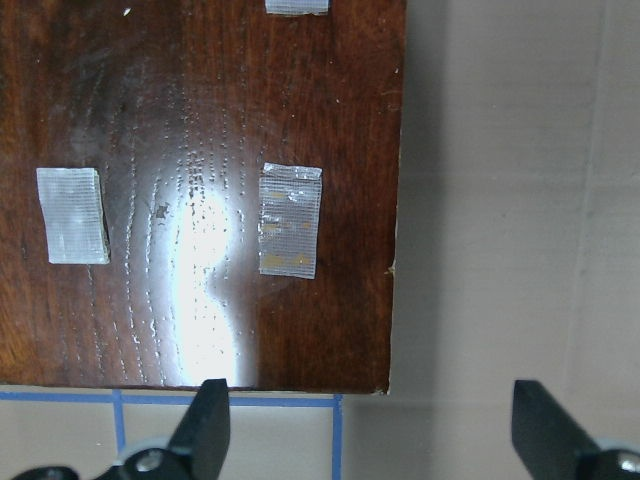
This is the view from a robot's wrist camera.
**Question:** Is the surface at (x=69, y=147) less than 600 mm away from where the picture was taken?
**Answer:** yes

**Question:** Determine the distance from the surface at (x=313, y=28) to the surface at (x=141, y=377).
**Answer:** about 214 mm

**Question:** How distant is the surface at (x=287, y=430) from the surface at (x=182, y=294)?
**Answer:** about 296 mm

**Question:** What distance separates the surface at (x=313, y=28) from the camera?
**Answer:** about 233 mm

